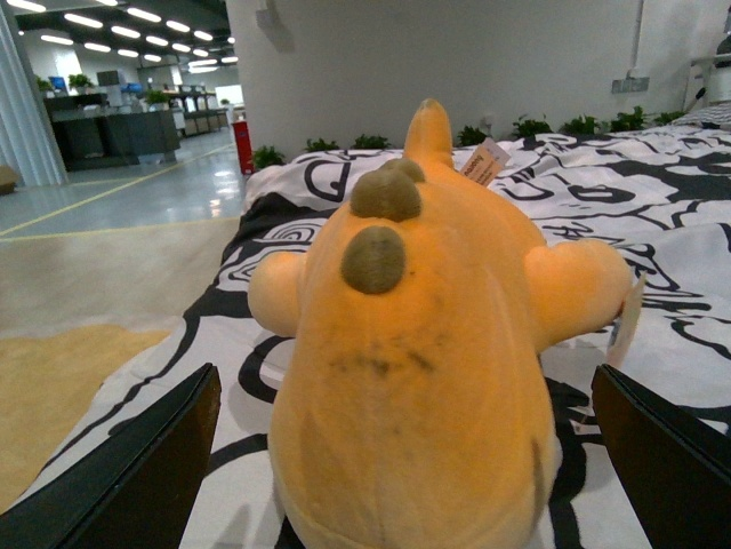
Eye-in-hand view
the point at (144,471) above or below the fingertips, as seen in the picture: below
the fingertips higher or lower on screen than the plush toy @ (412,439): higher
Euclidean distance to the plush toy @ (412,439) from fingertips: 0.021 meters
